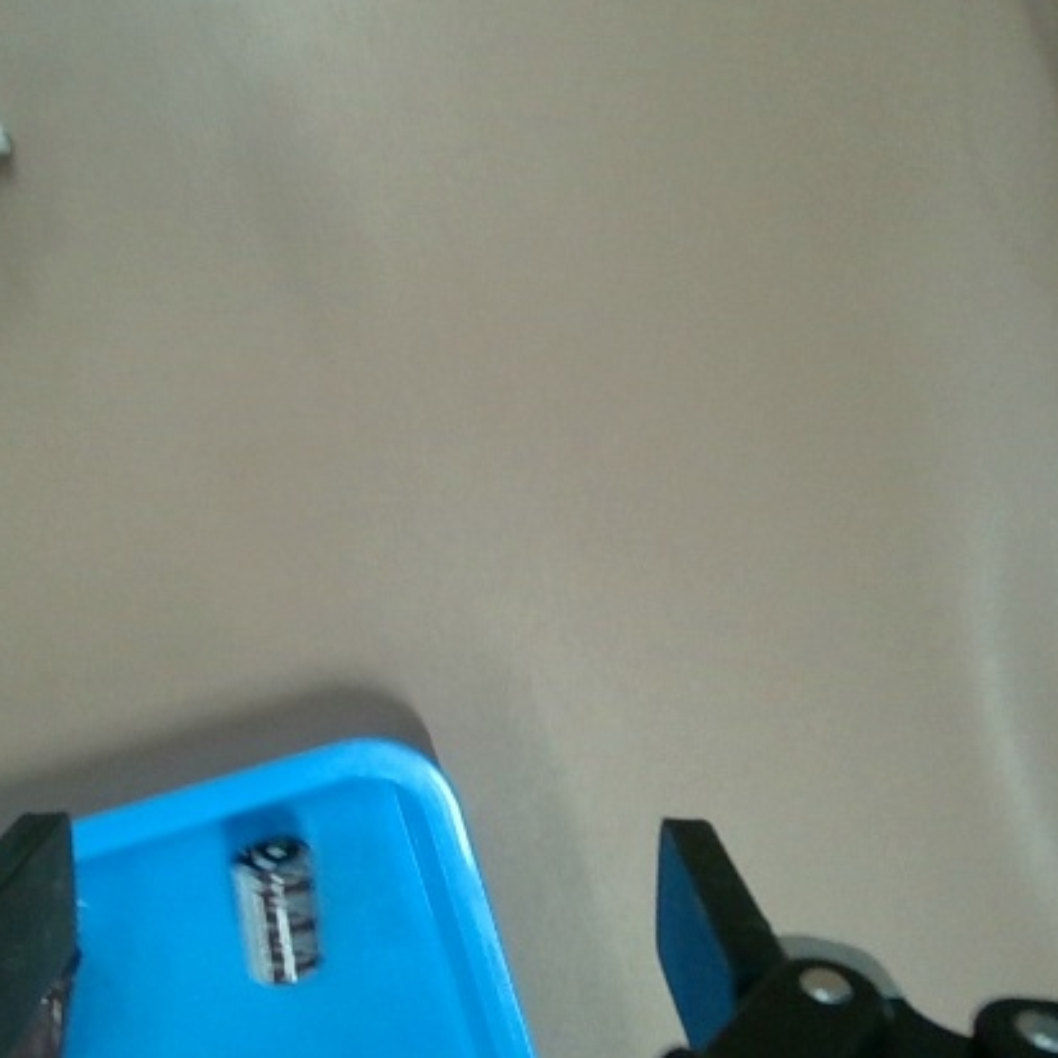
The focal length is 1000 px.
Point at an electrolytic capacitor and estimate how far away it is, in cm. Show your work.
Pixel: (272, 908)
Edge pixels: (269, 840), (285, 985)
Apparent size = √((285 − 269)² + (985 − 840)²) = 146 px
Real size ≈ 5.4 cm
Depth = focal length × real size / apparent size = 1000 × 5.4 / 146 = 37.0 cm
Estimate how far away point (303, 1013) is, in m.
0.41
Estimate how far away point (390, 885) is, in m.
0.40
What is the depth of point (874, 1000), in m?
0.10
